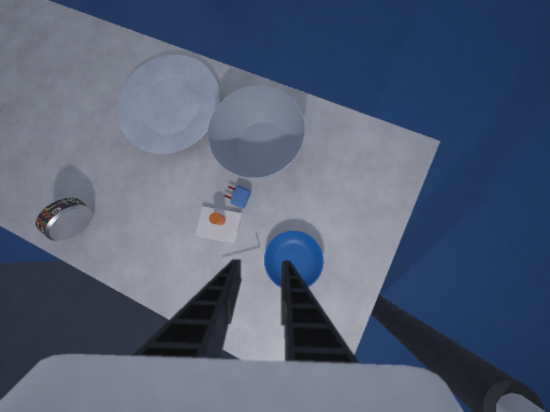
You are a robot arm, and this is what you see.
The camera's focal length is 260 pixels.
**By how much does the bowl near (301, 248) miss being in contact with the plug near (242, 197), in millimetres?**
84

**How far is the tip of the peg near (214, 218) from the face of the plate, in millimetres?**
33

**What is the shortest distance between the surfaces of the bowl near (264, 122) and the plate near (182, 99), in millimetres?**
44

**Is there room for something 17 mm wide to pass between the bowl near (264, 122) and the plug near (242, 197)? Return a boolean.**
true

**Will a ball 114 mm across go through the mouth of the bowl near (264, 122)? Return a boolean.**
true

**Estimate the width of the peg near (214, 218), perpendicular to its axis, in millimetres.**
22

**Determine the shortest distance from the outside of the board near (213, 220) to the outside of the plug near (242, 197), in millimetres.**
9

